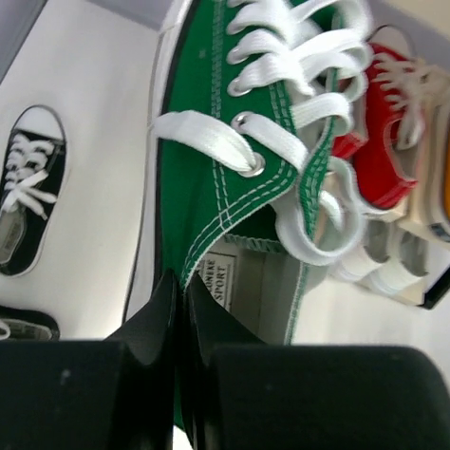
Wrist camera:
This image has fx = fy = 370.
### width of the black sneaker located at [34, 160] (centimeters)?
approximately 7.2 cm

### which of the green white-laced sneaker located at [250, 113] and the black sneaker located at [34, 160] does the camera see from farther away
the black sneaker

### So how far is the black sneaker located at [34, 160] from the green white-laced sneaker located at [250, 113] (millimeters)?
approximately 413 mm

